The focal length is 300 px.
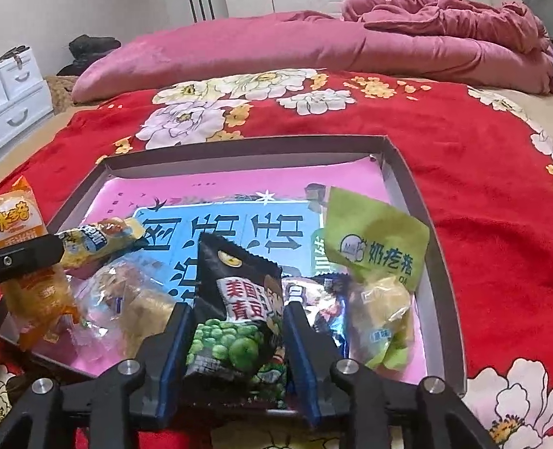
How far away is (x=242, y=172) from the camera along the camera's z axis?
0.922 feet

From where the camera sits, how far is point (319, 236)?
214 millimetres

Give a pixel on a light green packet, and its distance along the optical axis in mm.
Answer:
(376,253), 149 mm

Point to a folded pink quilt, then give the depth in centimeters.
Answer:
(340, 40), 53.2 centimeters

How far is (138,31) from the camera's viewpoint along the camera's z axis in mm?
2286

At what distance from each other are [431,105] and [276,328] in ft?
1.246

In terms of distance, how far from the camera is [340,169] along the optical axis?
264 millimetres

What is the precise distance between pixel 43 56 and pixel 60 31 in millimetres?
281

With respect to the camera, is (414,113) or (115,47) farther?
(115,47)

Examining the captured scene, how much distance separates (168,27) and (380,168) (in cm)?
358.0

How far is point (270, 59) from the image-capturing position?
0.538 meters

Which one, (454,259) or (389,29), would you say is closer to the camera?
(454,259)

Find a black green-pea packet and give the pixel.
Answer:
(236, 310)

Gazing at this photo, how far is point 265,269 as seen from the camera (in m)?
0.137

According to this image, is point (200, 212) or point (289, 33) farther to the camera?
point (289, 33)

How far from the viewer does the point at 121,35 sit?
2.077 metres

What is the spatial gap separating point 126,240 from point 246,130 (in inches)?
7.99

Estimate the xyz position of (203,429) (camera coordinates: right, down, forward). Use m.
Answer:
(-0.034, 0.105, 0.122)

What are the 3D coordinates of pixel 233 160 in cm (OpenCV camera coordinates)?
(-4.2, -6.3, 28.6)

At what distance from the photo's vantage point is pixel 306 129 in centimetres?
32.6

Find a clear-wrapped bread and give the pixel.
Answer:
[127, 307]
